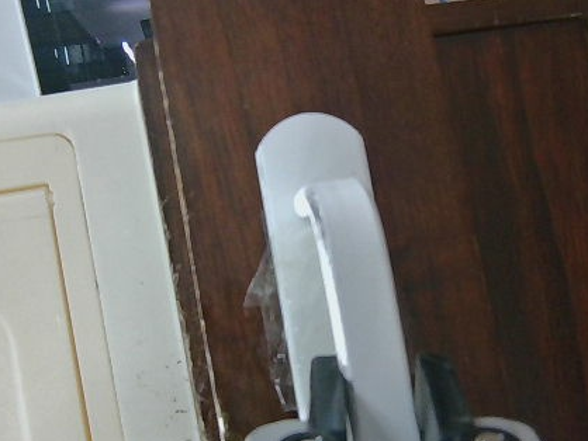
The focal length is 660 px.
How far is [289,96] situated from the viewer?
0.202 meters

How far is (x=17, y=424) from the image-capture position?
252 millimetres

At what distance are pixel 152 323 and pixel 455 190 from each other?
0.127 metres

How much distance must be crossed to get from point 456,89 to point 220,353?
14.9 cm

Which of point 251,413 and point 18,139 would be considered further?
point 18,139

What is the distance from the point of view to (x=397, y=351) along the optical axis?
151 millimetres

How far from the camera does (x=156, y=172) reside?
0.260 meters

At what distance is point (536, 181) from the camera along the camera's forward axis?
270 mm

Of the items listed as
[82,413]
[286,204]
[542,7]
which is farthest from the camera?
[542,7]

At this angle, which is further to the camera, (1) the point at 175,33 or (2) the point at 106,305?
(2) the point at 106,305

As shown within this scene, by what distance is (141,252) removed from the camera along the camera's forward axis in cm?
25.9

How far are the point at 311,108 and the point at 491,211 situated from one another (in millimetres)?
105

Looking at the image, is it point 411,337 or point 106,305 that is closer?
point 411,337

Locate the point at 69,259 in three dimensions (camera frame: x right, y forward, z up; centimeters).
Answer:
(-8.6, 25.8, -1.5)

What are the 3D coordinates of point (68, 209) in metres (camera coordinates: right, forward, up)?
(-0.087, 0.259, 0.004)

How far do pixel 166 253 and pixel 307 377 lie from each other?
9.9 centimetres

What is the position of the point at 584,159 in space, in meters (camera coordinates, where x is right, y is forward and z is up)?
(0.123, 0.272, 0.026)

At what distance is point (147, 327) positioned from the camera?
0.844ft

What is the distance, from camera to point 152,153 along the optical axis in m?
0.261

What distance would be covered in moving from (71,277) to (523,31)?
0.692 feet

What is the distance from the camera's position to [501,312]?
264 millimetres

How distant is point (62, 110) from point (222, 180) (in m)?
0.097

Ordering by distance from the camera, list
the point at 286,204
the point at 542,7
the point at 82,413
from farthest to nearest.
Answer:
1. the point at 542,7
2. the point at 82,413
3. the point at 286,204
